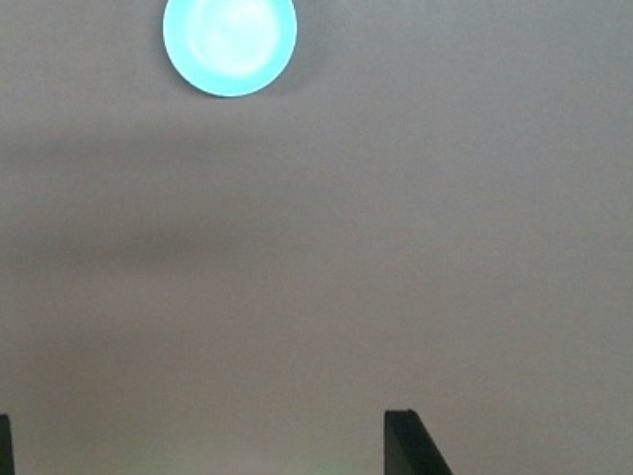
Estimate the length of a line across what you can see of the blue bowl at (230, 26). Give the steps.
Real size ≈ 12.2 cm
Edge pixels: (163, 27), (296, 27)
Size in the image = 296 - 163 = 133 px
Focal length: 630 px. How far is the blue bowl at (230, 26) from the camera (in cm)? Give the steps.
Depth = focal length · real size / size in the image = 630 · 12.2 / 133 = 57.8 cm
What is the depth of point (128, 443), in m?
0.731
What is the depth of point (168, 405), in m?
0.714
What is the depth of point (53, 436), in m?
0.733
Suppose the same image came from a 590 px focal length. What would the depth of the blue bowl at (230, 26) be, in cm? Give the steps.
Depth = focal length · real size / size in the image = 590 · 12.2 / 133 = 54.1 cm
